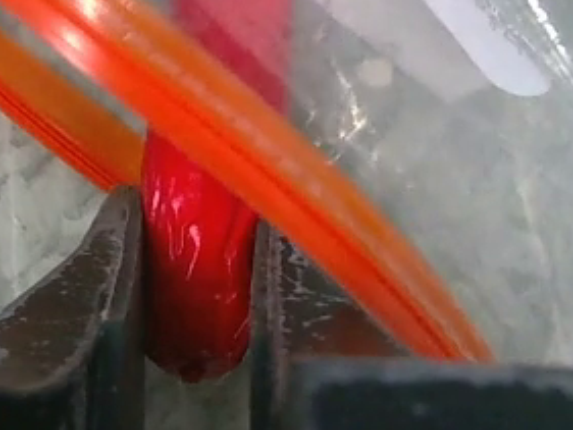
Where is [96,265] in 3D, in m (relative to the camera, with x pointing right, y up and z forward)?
(-0.026, -0.007, 0.109)

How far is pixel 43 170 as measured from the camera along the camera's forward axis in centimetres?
15.1

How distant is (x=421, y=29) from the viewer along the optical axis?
16.7cm

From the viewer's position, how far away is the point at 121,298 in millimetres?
99

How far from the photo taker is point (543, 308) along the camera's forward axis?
0.558 feet

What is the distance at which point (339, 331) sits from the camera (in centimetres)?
9.3

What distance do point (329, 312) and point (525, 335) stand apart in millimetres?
84

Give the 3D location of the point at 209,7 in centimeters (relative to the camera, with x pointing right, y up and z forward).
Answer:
(-1.4, 3.6, 13.6)

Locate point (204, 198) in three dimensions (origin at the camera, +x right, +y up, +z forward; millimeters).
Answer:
(-13, 3, 127)

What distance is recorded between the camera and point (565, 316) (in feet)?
0.561

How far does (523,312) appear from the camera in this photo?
0.169 m

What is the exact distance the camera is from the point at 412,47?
16.7 cm

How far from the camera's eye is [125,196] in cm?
13.6
